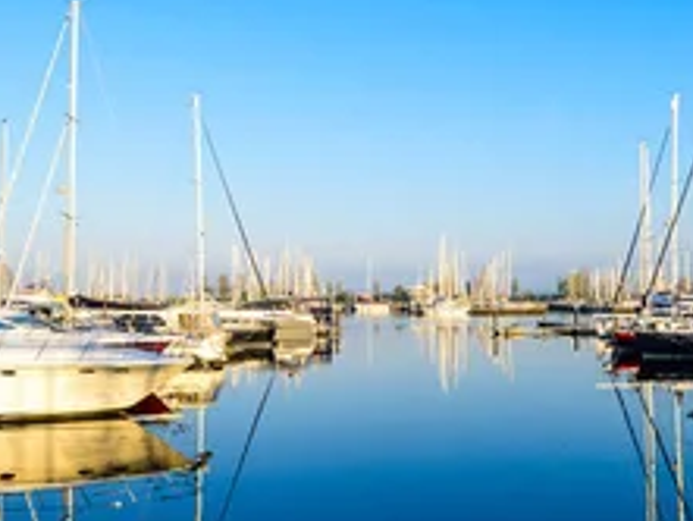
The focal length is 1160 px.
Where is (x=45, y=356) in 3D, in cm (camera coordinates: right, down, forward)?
(-699, 225, 2772)

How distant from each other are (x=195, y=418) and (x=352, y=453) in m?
7.81

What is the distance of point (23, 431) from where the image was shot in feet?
89.0

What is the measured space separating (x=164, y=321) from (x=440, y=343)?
55.5 feet

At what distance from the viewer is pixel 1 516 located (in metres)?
17.2

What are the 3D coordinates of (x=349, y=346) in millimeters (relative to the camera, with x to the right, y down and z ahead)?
(288, 5101, 68216)

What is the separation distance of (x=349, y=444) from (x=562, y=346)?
42.1 meters

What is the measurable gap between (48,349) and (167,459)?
22.4ft

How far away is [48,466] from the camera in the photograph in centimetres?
2179

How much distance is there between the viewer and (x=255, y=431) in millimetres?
27662

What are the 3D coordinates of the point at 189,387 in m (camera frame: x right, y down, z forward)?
(-5.22, 4.31, 39.61)

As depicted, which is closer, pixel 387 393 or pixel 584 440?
pixel 584 440

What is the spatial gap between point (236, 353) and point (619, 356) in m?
20.8

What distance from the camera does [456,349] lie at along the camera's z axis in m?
62.2

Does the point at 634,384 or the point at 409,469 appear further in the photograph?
the point at 634,384

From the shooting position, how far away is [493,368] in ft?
157

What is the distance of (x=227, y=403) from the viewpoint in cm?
3474

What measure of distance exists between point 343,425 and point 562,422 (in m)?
5.46

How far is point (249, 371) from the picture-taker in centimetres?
4851

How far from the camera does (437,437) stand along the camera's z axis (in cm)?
2603
